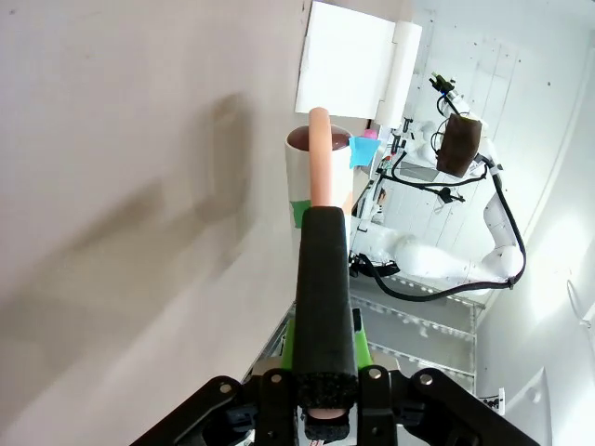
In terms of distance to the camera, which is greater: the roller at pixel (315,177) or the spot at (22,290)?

roller at pixel (315,177)

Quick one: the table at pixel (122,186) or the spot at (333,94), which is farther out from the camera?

spot at (333,94)

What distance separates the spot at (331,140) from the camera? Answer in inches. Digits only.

7.1

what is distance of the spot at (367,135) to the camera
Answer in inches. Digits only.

27.1

